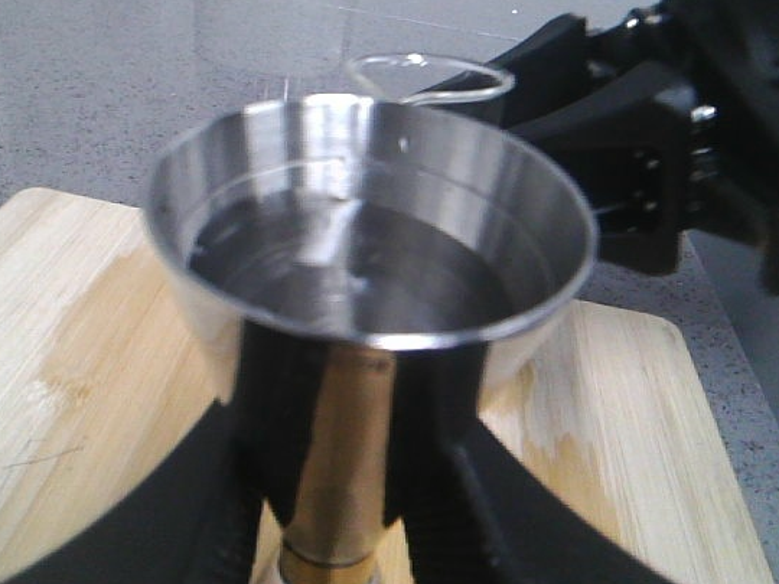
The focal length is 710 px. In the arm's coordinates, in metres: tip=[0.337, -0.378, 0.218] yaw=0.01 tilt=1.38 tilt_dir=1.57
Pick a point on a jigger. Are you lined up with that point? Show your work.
Jigger: at (372, 255)
Where the gripper would land if lowered straight down: (337, 418)
Offset right in the image ≈ 0.001 m
Offset up in the image ≈ 0.001 m
Image right, in the arm's axes = (cos(yaw), sin(yaw)) = (cos(0.01), sin(0.01)) = (1.000, 0.010)
Image up, in the arm's axes = (-sin(yaw), cos(yaw)) = (-0.010, 1.000)
Move = offset right * image right + offset up * image up = 0.001 * (1.000, 0.010) + 0.001 * (-0.010, 1.000) = (0.001, 0.001) m
Target = tip + move = (0.337, -0.378) + (0.001, 0.001) = (0.338, -0.377) m
Length of the move = sqrt(0.001^2 + 0.001^2) = 0.001 m
Lined up (within 0.02 m)? 0.001 < 0.02, so yes
